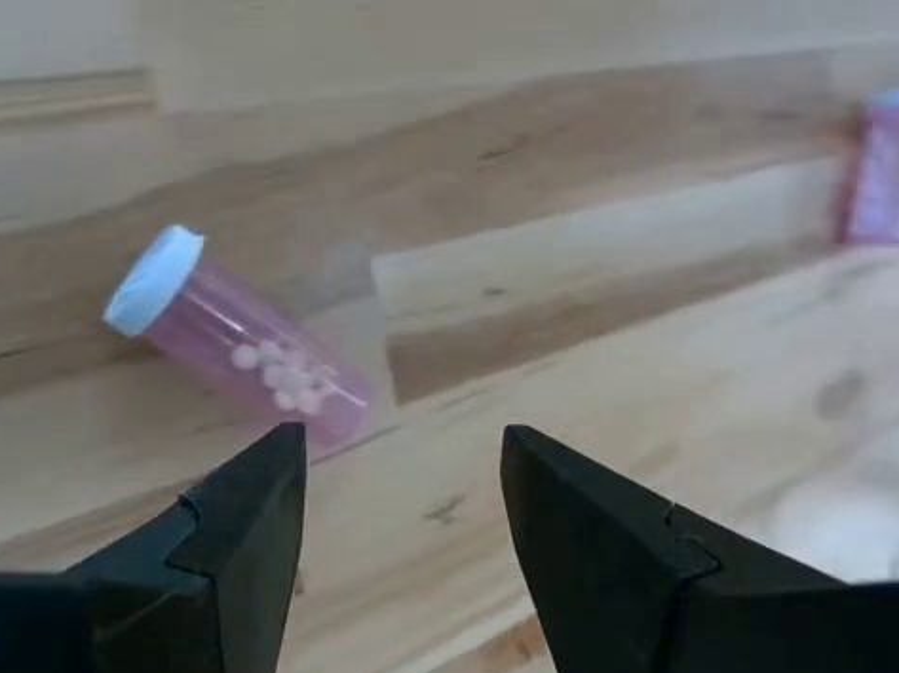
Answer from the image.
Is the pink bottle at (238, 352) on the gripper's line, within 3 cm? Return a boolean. False
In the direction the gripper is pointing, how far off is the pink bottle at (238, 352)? 4.6 cm.
